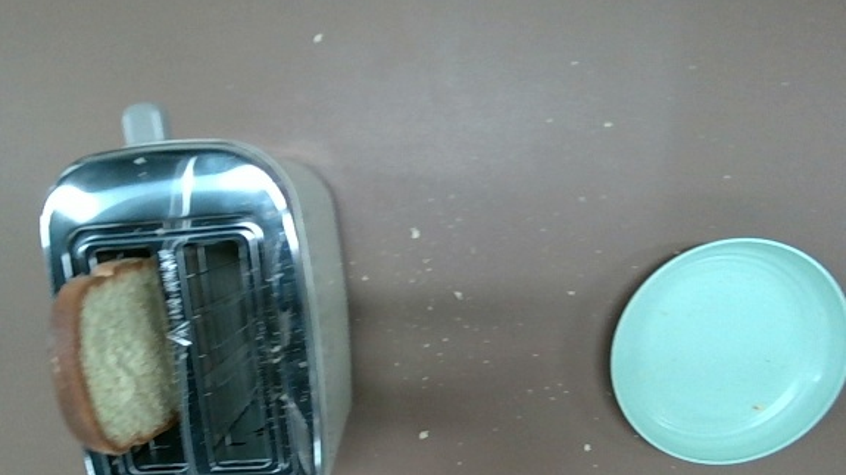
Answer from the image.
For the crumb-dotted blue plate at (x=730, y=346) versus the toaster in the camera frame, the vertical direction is down.
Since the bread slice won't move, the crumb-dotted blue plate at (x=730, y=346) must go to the left in the image to meet it.
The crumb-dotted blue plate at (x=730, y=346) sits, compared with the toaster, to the right in the photo.
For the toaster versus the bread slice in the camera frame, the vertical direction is up.
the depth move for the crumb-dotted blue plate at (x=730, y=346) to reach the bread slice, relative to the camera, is closer
